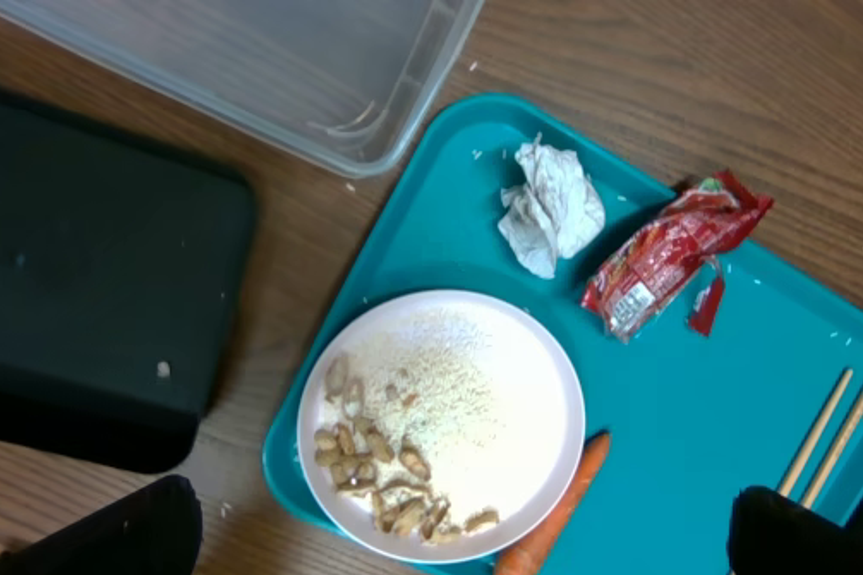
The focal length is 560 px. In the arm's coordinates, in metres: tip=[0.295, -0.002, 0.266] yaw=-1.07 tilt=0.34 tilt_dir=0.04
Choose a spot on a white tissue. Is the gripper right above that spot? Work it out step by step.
White tissue: pixel (555, 220)
Going straight down, the gripper lands at: (401, 300)
Error right in the image ~ 0.089 m
Error up in the image ~ 0.050 m
Image right, in the arm's axes = (cos(yaw), sin(yaw)) = (cos(-1.07), sin(-1.07)) = (0.480, -0.877)
Image up, in the arm's axes = (-sin(yaw), cos(yaw)) = (0.877, 0.480)
Move = error right * image right + error up * image up = 0.089 * (0.480, -0.877) + 0.050 * (0.877, 0.480) = (0.087, -0.054) m
Goal = tip + move = (0.295, -0.002) + (0.087, -0.054) = (0.382, -0.056) m
Length of the move = sqrt(0.087**2 + (-0.054)**2) = 0.102 m
Lined up (within 0.02 m)? 0.102 >= 0.02, so no
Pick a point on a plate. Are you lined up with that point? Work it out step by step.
Plate: pixel (443, 320)
Going straight down, the gripper lands at: (401, 300)
Error right in the image ~ 0.027 m
Error up in the image ~ -0.014 m
Image right, in the arm's axes = (cos(yaw), sin(yaw)) = (cos(-1.07), sin(-1.07)) = (0.480, -0.877)
Image up, in the arm's axes = (-sin(yaw), cos(yaw)) = (0.877, 0.480)
Move = error right * image right + error up * image up = 0.027 * (0.480, -0.877) + (-0.014) * (0.877, 0.480) = (0.001, -0.030) m
Goal = tip + move = (0.295, -0.002) + (0.001, -0.030) = (0.296, -0.032) m
Length of the move = sqrt(0.001**2 + (-0.030)**2) = 0.030 m
Lined up (within 0.02 m)? 0.030 >= 0.02, so no
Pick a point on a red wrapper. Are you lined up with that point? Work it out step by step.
Red wrapper: pixel (707, 222)
Going straight down, the gripper lands at: (401, 300)
Error right in the image ~ 0.192 m
Error up in the image ~ 0.050 m
Image right, in the arm's axes = (cos(yaw), sin(yaw)) = (cos(-1.07), sin(-1.07)) = (0.480, -0.877)
Image up, in the arm's axes = (-sin(yaw), cos(yaw)) = (0.877, 0.480)
Move = error right * image right + error up * image up = 0.192 * (0.480, -0.877) + 0.050 * (0.877, 0.480) = (0.136, -0.144) m
Goal = tip + move = (0.295, -0.002) + (0.136, -0.144) = (0.431, -0.146) m
Length of the move = sqrt(0.136**2 + (-0.144)**2) = 0.198 m
Lined up (within 0.02 m)? 0.198 >= 0.02, so no
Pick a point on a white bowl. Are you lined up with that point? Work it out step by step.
White bowl: pixel (536, 354)
Going straight down, the gripper lands at: (401, 300)
Error right in the image ~ 0.088 m
Error up in the image ~ -0.037 m
Image right, in the arm's axes = (cos(yaw), sin(yaw)) = (cos(-1.07), sin(-1.07)) = (0.480, -0.877)
Image up, in the arm's axes = (-sin(yaw), cos(yaw)) = (0.877, 0.480)
Move = error right * image right + error up * image up = 0.088 * (0.480, -0.877) + (-0.037) * (0.877, 0.480) = (0.010, -0.095) m
Goal = tip + move = (0.295, -0.002) + (0.010, -0.095) = (0.305, -0.097) m
Length of the move = sqrt(0.010**2 + (-0.095)**2) = 0.096 m
Lined up (within 0.02 m)? 0.096 >= 0.02, so no
